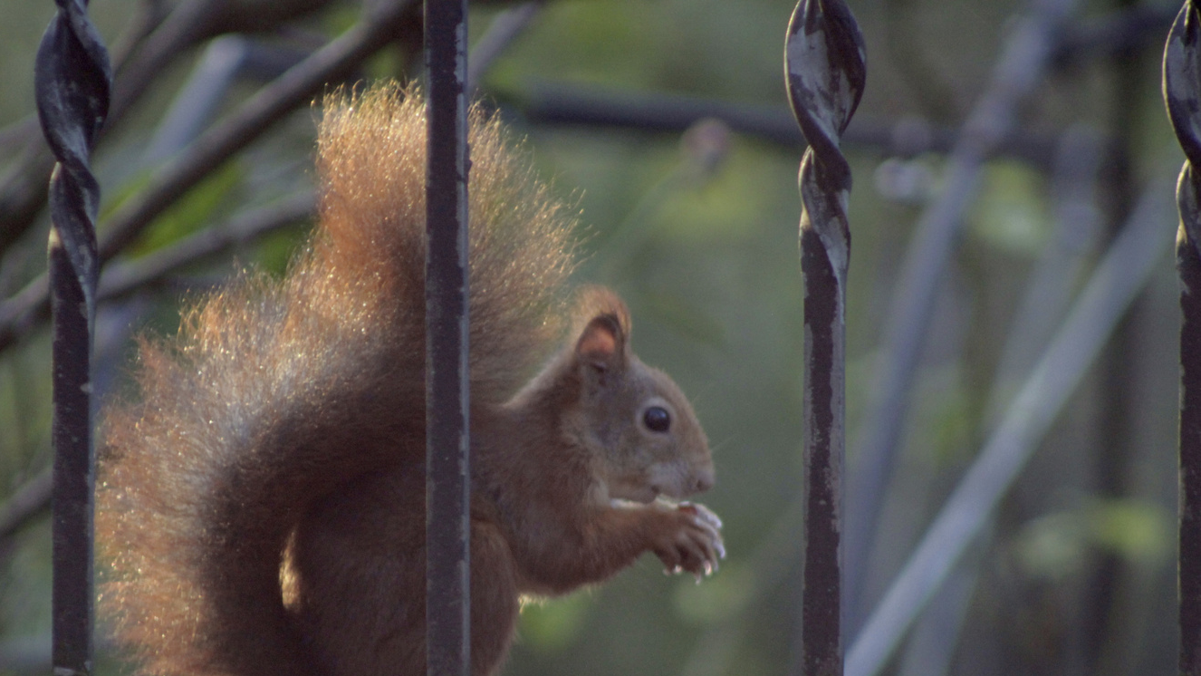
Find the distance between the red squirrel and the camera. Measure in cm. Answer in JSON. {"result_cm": 68.8}
